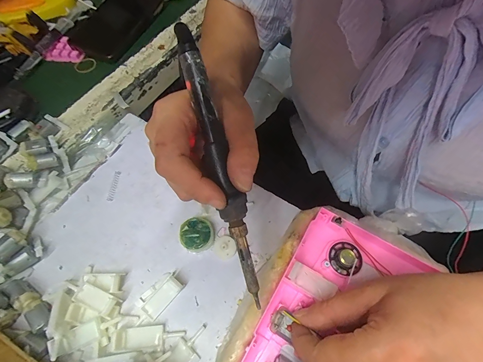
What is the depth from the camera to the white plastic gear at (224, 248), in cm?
27.4
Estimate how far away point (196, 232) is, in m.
0.27
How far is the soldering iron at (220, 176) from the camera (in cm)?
18.4
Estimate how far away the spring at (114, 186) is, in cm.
30.9
